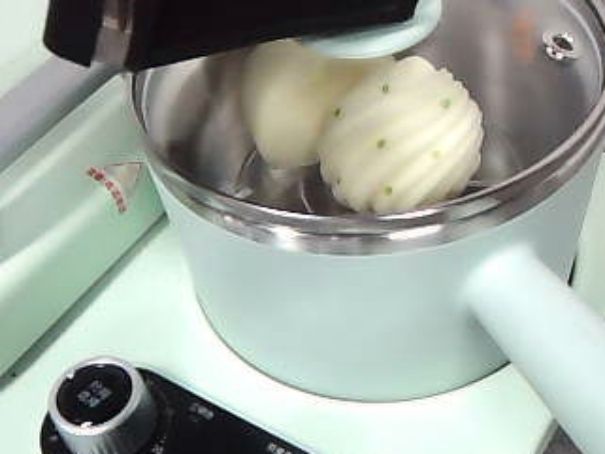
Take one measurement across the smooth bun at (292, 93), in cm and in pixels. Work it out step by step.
Actual size: about 3.6 cm
Endpoints: (246, 64), (327, 116)
Size in pixels = sqrt((327 - 246)^2 + (116 - 64)^2) = 96 px
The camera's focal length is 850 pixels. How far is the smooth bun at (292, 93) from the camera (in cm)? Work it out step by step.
Depth = focal length * actual size / size in pixels = 850 * 3.6 / 96 = 31.9 cm
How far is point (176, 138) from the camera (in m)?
0.293
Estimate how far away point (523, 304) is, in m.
0.248
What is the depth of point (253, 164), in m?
0.323
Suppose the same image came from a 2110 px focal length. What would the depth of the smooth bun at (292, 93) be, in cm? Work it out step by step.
Depth = focal length * actual size / size in pixels = 2110 * 3.6 / 96 = 79.1 cm
